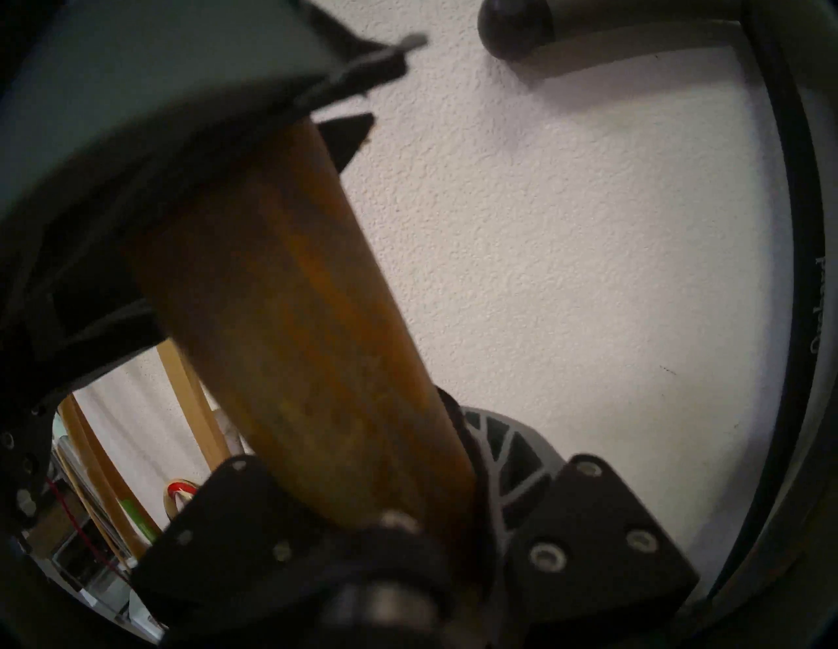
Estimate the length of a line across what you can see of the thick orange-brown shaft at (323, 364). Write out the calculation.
Actual size ≈ 4.0 cm
Edge pixels: (225, 410), (406, 327)
Apparent size = √((406 - 225)² + (410 - 327)²) = 199 px
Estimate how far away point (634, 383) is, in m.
0.245
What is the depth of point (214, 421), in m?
0.299
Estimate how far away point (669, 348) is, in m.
0.227
